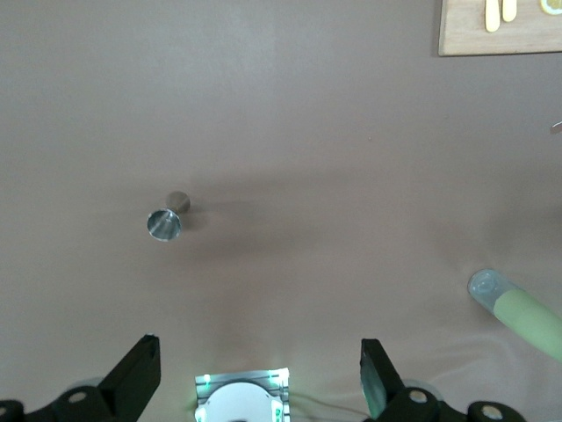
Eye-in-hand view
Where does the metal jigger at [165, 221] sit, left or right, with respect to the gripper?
Left
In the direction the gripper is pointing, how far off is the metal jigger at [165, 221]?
12.7 in
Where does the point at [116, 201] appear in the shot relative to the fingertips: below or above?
Above
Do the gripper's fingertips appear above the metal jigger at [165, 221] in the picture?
No
